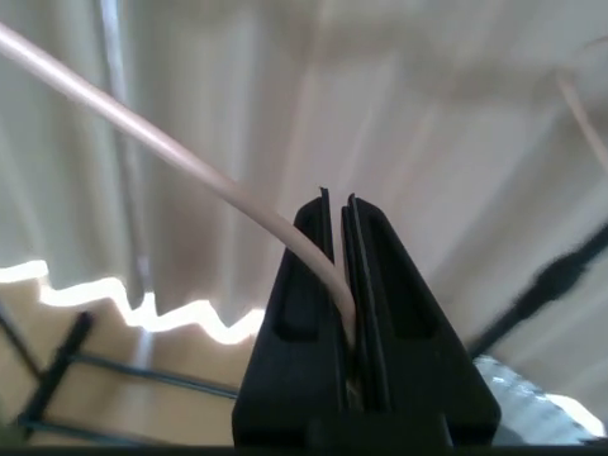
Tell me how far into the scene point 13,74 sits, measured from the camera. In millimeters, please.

580 mm

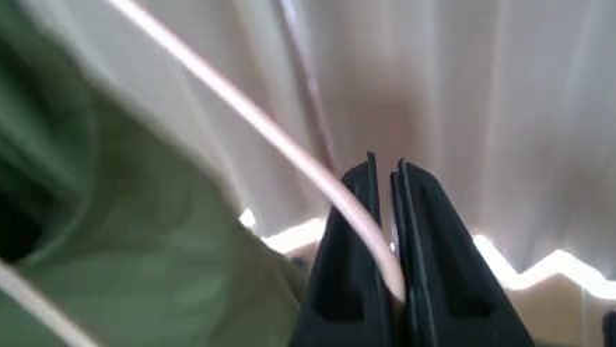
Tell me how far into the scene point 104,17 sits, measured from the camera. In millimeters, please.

703 mm

